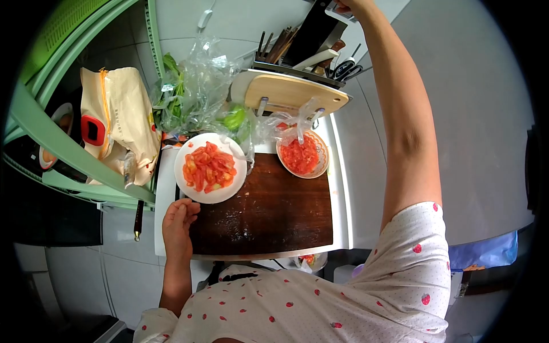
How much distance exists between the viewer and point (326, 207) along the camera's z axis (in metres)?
0.53

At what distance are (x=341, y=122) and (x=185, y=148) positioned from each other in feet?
1.88

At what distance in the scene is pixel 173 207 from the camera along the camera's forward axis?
0.30m

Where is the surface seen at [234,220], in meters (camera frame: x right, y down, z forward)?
(-0.098, 0.133, 0.448)

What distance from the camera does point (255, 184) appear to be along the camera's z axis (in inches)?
19.69

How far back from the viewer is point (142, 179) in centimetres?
32.1

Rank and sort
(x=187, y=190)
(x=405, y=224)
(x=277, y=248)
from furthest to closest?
(x=277, y=248), (x=187, y=190), (x=405, y=224)

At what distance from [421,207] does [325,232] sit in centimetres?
41.9

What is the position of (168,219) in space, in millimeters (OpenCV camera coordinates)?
(-193, 92, 279)

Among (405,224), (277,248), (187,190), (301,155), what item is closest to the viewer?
(405,224)

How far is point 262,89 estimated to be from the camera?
0.41m

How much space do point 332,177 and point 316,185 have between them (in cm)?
9.5

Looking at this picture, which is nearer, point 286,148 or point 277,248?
point 277,248

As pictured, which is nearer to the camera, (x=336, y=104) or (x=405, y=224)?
(x=405, y=224)

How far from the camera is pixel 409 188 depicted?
13.8 cm

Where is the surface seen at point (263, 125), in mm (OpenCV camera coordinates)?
(-21, -116, 451)

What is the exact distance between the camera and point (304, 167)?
522mm

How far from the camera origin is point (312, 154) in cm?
55.5

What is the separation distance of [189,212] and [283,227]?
265 millimetres

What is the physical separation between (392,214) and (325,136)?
21.77 inches

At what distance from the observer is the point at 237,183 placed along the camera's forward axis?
45.6 centimetres

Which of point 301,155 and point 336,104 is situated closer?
point 336,104

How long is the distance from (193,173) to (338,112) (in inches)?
23.10
